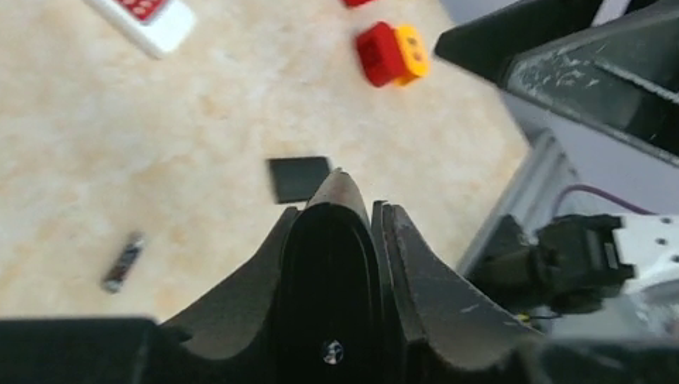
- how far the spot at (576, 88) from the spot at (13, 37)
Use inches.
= 14.1
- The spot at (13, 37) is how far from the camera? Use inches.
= 15.8
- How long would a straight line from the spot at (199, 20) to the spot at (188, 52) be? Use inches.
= 1.5
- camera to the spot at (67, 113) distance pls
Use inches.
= 16.2
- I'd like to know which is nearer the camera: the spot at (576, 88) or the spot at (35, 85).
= spot at (576, 88)
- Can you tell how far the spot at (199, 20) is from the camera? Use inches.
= 20.2
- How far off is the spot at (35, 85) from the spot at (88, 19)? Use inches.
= 2.8
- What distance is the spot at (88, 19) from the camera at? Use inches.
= 17.4
